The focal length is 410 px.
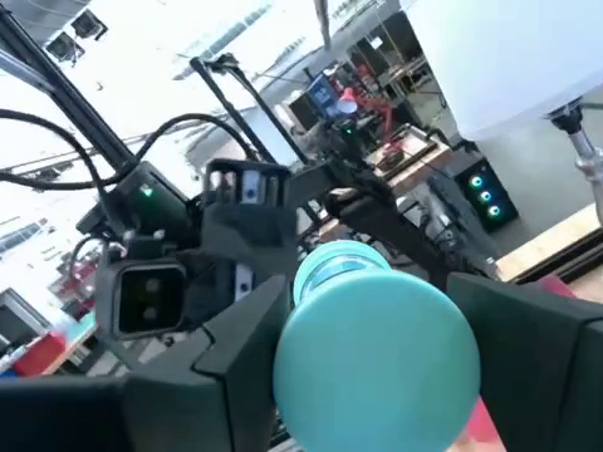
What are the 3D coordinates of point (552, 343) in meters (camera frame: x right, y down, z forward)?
(0.040, 0.019, 0.062)

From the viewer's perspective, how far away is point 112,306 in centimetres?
25.2

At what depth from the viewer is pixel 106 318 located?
0.836ft

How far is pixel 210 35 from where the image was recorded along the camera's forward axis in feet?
15.905

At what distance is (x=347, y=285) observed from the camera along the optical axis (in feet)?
0.255

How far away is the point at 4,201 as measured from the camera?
15.576 ft

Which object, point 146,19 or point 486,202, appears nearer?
point 486,202

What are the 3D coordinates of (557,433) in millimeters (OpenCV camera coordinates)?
(40, 33, 61)

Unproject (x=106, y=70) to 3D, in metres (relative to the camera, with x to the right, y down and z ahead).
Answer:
(-1.932, -1.546, 4.209)

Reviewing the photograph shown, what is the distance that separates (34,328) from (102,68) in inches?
113.44

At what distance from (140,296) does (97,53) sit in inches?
177.15

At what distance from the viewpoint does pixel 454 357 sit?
0.254 feet

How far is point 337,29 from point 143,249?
5.216m

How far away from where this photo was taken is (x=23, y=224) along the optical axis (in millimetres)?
4837

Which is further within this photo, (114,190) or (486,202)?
(486,202)

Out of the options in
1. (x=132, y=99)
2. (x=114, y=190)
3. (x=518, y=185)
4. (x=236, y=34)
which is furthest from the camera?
(x=236, y=34)

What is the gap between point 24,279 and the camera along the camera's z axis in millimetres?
4733

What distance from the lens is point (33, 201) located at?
4930 mm

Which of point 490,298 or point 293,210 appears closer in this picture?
point 490,298

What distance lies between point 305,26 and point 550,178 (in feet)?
11.453

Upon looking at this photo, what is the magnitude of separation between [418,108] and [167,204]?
4.755 meters

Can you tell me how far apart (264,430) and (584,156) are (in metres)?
0.613

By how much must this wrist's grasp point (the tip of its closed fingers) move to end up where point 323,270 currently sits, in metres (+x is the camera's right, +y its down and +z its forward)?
(-0.014, -0.005, 0.008)

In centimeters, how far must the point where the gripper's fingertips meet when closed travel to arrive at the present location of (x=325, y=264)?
1.9

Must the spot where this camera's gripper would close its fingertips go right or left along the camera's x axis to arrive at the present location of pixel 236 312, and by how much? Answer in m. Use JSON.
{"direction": "left", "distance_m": 0.032}

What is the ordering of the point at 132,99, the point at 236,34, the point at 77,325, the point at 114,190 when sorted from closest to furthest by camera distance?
1. the point at 114,190
2. the point at 77,325
3. the point at 132,99
4. the point at 236,34

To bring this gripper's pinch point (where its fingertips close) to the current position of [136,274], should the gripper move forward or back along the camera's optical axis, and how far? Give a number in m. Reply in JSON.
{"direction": "forward", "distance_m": 0.152}
